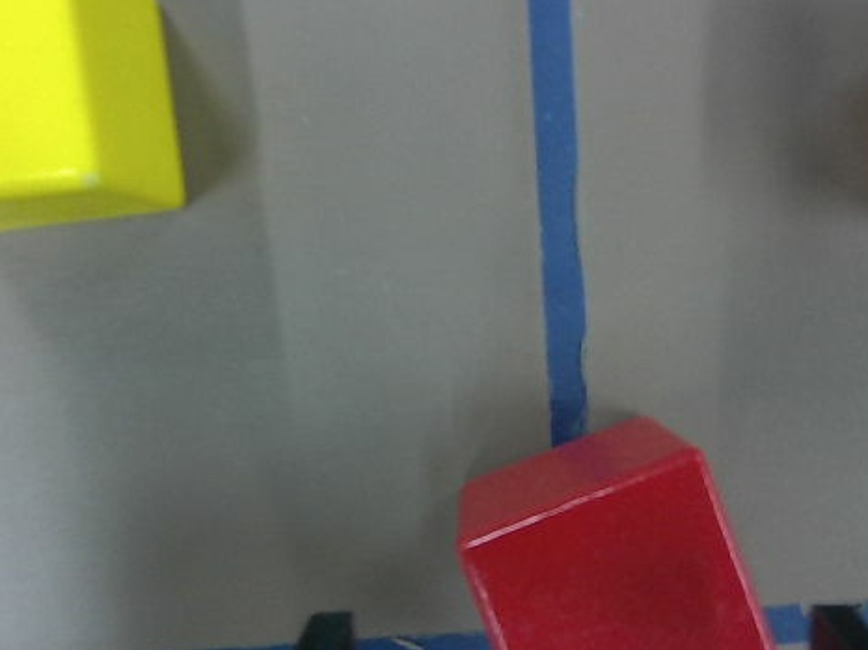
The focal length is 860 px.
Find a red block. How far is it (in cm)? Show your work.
Position in the image: (626, 624)
Edges: (491, 637), (734, 544)
Apparent size = sqrt((734 - 491)^2 + (637 - 544)^2) = 260 px
Real size: about 4.8 cm
Depth = focal length * real size / apparent size = 860 * 4.8 / 260 = 15.9 cm
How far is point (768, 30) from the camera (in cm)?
20.3
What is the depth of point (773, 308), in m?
0.207
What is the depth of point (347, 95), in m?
0.200
